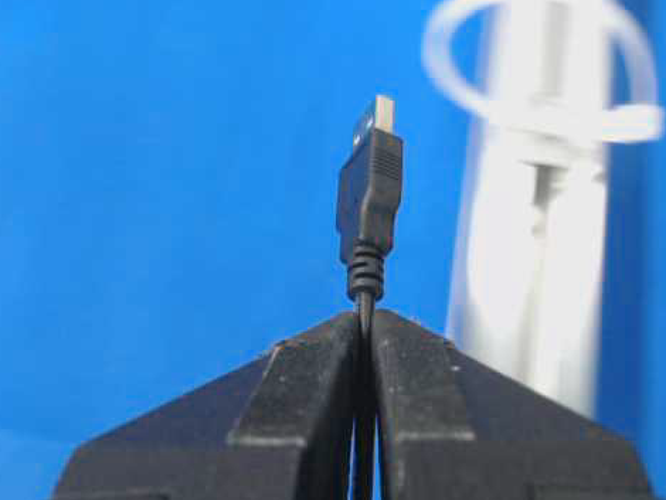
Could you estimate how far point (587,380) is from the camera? 0.210 m.
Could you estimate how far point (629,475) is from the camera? 0.085 m.
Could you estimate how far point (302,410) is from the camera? 0.109 m.
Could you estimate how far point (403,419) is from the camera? 0.095 m.
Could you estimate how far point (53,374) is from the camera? 0.230 m.
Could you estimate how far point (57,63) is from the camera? 0.275 m.
